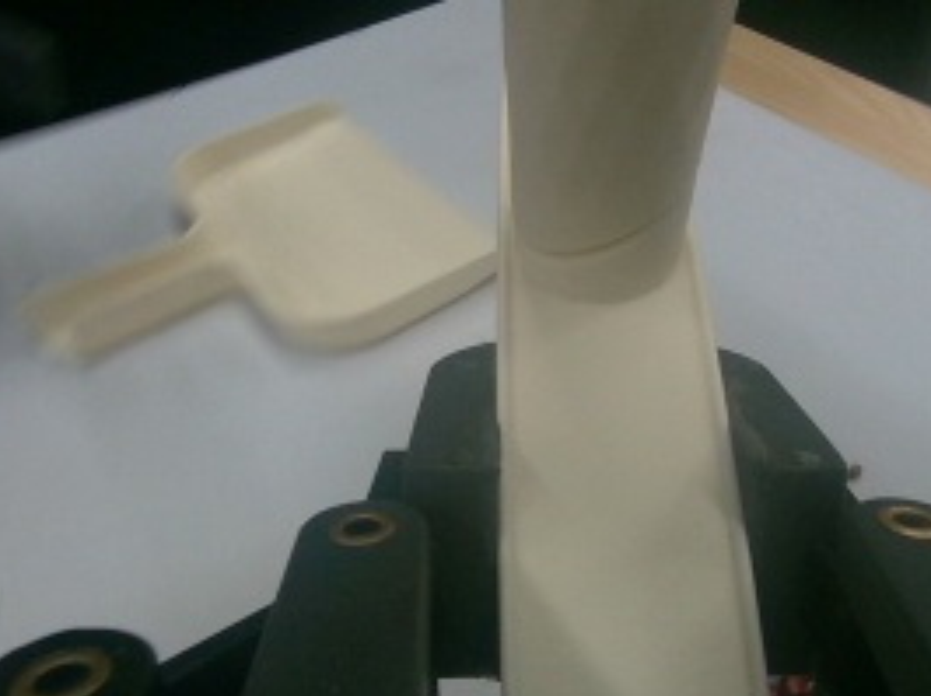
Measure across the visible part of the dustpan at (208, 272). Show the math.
Actual size: about 18.2 cm
Edges: (42, 335), (432, 189)
Size in the image = sqrt((432 - 42)^2 + (335 - 189)^2) = 416 px
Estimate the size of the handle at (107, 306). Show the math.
Actual size: about 7.5 cm
Edges: (45, 338), (214, 254)
Size in the image = sqrt((214 - 45)^2 + (338 - 254)^2) = 189 px
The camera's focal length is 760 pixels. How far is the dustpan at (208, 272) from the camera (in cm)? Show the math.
Distance from the camera = focal length * actual size / size in the image = 760 * 18.2 / 416 = 33.2 cm
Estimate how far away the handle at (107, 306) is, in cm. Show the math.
Distance from the camera = focal length * actual size / size in the image = 760 * 7.5 / 189 = 30.2 cm
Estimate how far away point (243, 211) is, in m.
0.37
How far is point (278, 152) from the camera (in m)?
0.40
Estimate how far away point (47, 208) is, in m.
0.39
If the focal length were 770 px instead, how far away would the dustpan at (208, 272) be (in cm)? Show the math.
Distance from the camera = focal length * actual size / size in the image = 770 * 18.2 / 416 = 33.7 cm
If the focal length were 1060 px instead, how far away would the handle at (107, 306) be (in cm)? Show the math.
Distance from the camera = focal length * actual size / size in the image = 1060 * 7.5 / 189 = 42.1 cm
